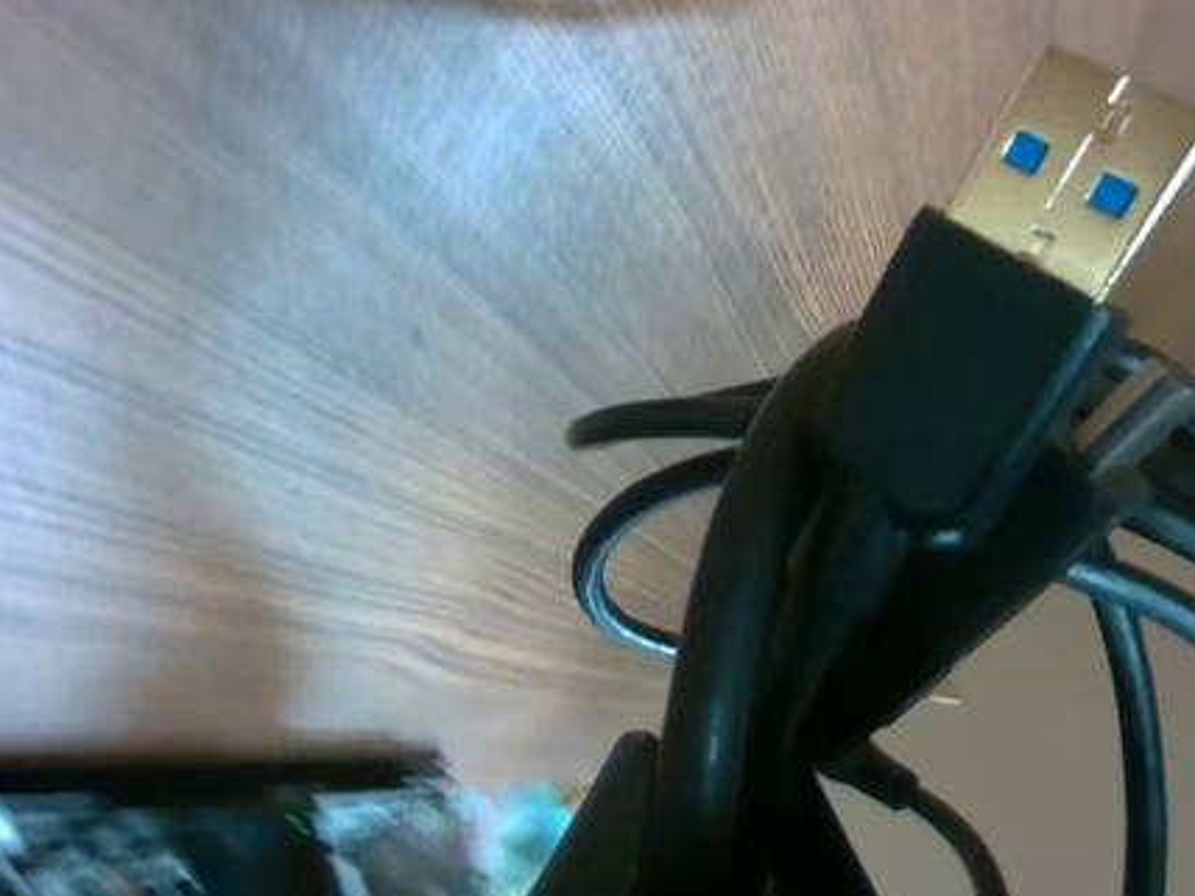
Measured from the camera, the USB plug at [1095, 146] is 9.3 centimeters away.
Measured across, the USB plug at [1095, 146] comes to 1.9 centimeters.
